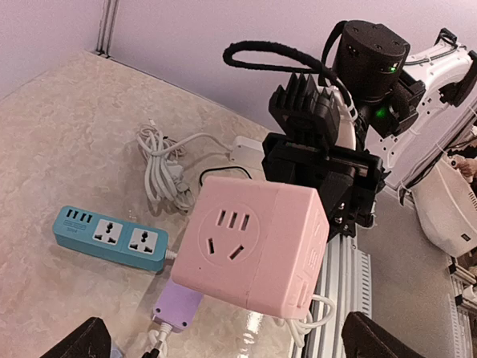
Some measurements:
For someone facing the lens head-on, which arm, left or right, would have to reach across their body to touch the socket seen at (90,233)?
left
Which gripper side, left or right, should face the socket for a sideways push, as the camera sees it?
left
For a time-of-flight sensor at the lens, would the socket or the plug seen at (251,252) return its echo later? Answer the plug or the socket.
the socket
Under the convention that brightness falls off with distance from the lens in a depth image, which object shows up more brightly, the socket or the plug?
the plug
